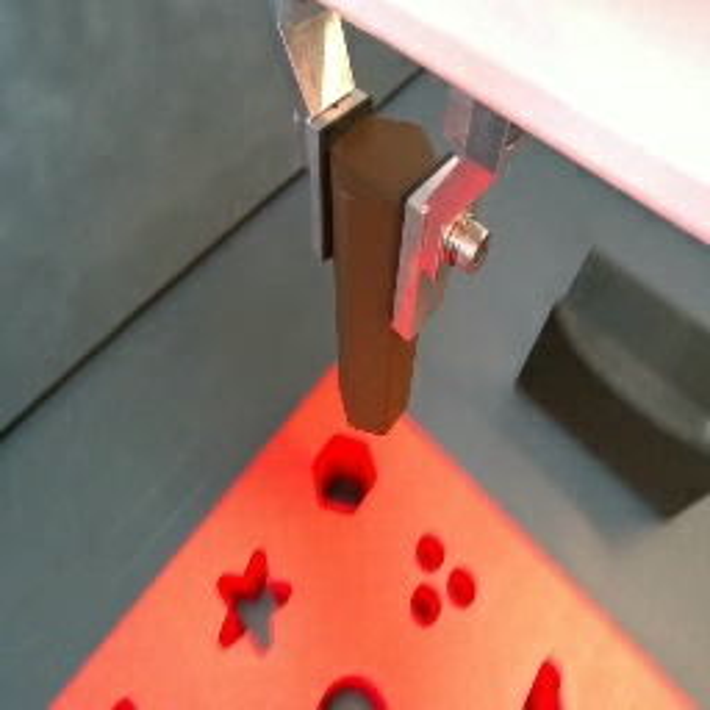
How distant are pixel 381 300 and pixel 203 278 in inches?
10.36

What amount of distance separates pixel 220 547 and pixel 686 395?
1.114ft

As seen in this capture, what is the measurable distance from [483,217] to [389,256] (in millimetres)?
310

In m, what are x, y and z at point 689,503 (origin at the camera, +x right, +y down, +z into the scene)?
(0.215, 0.069, 0.270)

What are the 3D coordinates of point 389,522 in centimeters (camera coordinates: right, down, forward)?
(2.3, 6.7, 23.7)

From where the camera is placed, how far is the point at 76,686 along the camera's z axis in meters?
0.202

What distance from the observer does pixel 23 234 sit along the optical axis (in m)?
0.300

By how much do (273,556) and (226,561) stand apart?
25mm

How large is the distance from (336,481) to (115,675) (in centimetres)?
14.2

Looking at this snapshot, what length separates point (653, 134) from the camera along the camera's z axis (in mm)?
63

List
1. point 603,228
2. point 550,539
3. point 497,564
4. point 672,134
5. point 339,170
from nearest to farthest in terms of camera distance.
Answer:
point 672,134 < point 339,170 < point 497,564 < point 550,539 < point 603,228

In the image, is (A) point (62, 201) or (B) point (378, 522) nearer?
(B) point (378, 522)

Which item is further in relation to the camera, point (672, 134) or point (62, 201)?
point (62, 201)

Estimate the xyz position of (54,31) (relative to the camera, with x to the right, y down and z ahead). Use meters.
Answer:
(-0.206, -0.172, 0.303)

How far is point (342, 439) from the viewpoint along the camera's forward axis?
0.853 ft

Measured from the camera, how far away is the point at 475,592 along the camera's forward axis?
0.223 m

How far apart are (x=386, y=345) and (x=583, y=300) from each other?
0.860 ft

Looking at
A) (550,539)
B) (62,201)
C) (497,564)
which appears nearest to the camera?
(497,564)

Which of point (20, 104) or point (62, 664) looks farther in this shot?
point (20, 104)

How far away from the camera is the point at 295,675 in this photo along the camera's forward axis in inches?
8.08

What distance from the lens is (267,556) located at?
0.228 meters

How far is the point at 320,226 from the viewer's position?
142mm

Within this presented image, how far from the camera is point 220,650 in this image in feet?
0.685
